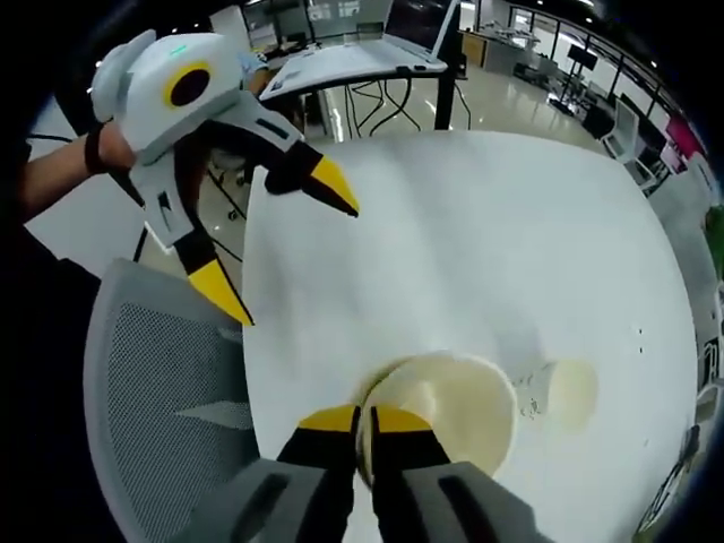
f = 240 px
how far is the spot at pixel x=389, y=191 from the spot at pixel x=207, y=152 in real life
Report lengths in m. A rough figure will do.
0.24 meters
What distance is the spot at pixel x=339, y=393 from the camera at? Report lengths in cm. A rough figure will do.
22 centimeters
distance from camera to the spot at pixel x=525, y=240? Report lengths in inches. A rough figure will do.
10 inches
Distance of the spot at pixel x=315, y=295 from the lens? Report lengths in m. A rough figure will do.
0.26 meters
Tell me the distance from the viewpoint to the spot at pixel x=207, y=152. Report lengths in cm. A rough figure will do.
12 centimeters
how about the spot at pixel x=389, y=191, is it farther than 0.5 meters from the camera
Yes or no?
no
